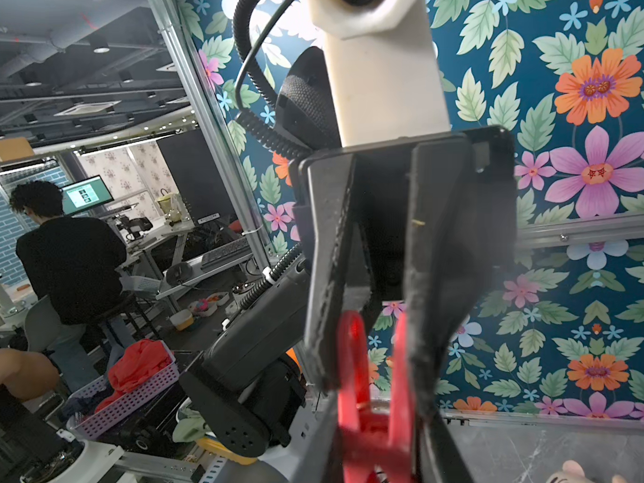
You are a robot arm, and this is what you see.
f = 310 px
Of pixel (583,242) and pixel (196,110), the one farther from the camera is pixel (196,110).
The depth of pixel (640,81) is 34.2 centimeters.
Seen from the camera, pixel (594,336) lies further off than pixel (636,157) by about 13.8 centimeters.
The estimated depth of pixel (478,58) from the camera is 41.5 centimeters.
